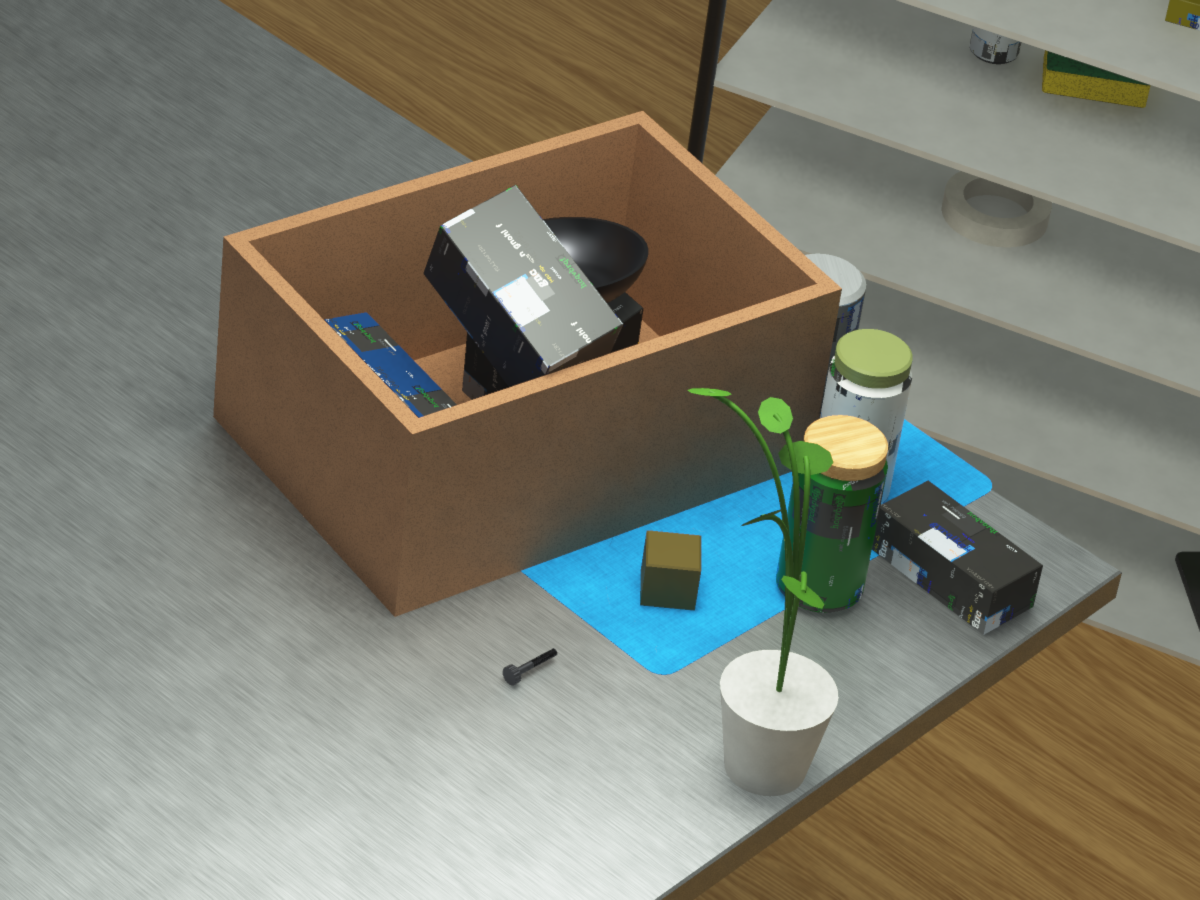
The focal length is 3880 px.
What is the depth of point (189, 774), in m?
2.660
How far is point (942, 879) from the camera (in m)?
3.859
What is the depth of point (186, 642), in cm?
276.4
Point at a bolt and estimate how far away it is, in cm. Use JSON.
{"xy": [516, 672], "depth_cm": 275.7}
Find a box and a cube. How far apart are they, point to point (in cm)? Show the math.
Box: pixel (956, 557), depth ~ 286.2 cm
Cube: pixel (670, 570), depth ~ 282.3 cm
Difference in the image plane ~ 21.2 cm
Depth difference = 286.2 - 282.3 = 3.9 cm
Distance = sqrt(difference in the image plane**2 + depth difference**2) = sqrt(21.2**2 + 3.9**2) = 21.6 cm
